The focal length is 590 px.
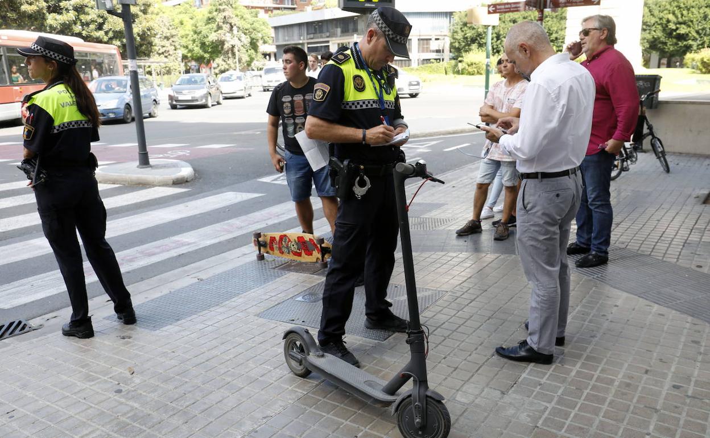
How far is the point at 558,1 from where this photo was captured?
836 cm

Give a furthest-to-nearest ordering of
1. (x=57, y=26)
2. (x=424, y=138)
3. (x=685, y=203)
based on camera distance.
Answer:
(x=57, y=26)
(x=424, y=138)
(x=685, y=203)

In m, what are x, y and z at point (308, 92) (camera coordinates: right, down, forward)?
(-0.46, -1.23, 5.76)

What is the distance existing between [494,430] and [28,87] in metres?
21.9

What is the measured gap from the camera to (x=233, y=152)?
44.6 ft

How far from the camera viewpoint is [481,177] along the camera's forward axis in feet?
21.7

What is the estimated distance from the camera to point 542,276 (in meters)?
3.50

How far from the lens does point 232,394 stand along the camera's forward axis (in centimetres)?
338

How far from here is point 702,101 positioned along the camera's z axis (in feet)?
37.4

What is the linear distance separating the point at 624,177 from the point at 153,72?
44.7 m

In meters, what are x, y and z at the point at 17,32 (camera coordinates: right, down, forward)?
(-11.78, -6.52, 20.70)

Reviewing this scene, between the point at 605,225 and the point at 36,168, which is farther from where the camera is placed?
the point at 605,225

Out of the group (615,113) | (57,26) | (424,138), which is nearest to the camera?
(615,113)

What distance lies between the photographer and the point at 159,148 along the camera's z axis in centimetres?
1459

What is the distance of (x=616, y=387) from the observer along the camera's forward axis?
3.31m

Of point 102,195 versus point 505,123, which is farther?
point 102,195

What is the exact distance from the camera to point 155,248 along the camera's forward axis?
672 centimetres

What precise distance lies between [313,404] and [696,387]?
2122mm

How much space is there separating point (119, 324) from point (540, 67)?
349 centimetres

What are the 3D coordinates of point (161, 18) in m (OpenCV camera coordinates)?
(-19.60, -20.29, 60.03)

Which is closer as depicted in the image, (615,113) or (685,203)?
(615,113)

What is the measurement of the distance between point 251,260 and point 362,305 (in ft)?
5.85

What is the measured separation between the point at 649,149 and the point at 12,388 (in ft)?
40.4
